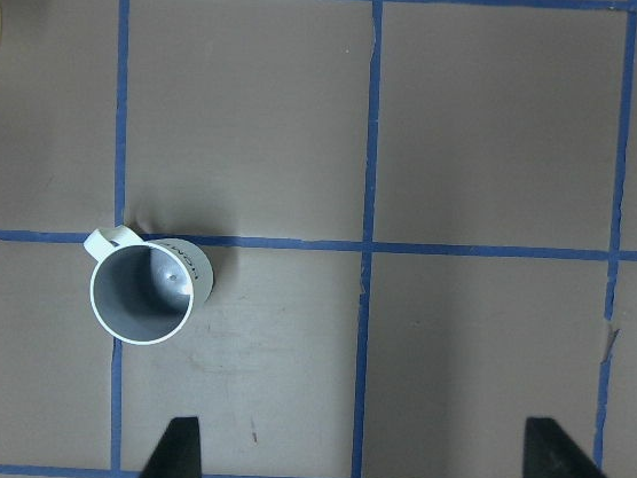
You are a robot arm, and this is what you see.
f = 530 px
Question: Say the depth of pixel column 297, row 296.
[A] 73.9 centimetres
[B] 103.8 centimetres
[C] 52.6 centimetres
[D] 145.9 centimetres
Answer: [C] 52.6 centimetres

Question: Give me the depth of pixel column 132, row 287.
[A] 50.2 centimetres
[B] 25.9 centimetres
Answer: [A] 50.2 centimetres

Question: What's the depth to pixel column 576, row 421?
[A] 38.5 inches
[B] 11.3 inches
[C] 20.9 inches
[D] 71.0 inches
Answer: [C] 20.9 inches

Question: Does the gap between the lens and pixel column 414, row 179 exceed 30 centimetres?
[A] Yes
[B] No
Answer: [A] Yes

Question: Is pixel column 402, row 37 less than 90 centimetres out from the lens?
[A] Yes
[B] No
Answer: [A] Yes

